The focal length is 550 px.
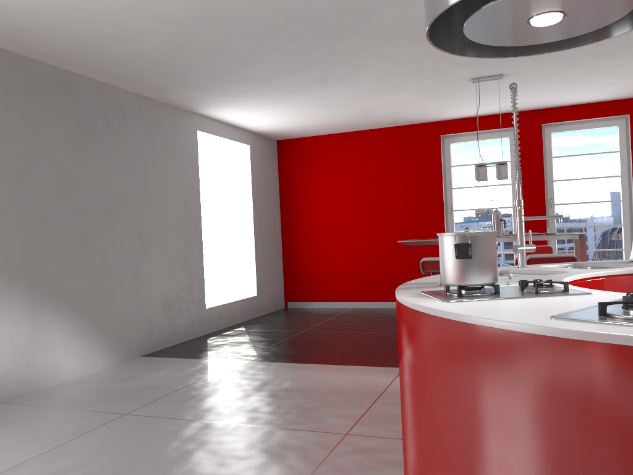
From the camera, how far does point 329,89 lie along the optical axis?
567 cm

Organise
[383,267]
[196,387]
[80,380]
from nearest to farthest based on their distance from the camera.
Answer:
[196,387] → [80,380] → [383,267]

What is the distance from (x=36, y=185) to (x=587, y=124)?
6.39 m

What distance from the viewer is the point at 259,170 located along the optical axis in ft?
26.0

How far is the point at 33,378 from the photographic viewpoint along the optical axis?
420 centimetres

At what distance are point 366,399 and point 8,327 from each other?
8.69ft

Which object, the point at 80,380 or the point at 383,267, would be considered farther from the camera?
the point at 383,267

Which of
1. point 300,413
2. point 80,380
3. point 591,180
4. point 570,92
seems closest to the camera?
point 300,413

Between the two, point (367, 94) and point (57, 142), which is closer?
point (57, 142)

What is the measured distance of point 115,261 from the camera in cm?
509

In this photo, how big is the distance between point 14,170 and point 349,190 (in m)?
4.83

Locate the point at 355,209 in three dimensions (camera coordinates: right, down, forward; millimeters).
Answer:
(577, -405, 8063)

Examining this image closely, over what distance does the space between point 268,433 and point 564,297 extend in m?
2.00

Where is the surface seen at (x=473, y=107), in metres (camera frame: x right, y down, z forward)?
(1.96, -1.62, 6.85)

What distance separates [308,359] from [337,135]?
4199 millimetres

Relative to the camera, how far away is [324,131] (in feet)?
26.1

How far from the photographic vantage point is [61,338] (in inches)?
176

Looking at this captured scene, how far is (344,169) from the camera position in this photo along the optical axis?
811 cm

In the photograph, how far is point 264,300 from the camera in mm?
7869

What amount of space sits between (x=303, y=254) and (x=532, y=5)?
7.06 metres

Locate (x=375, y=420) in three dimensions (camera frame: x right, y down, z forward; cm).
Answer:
(34, 107, 320)

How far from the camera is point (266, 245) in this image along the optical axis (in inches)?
316

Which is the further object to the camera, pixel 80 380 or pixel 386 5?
pixel 80 380
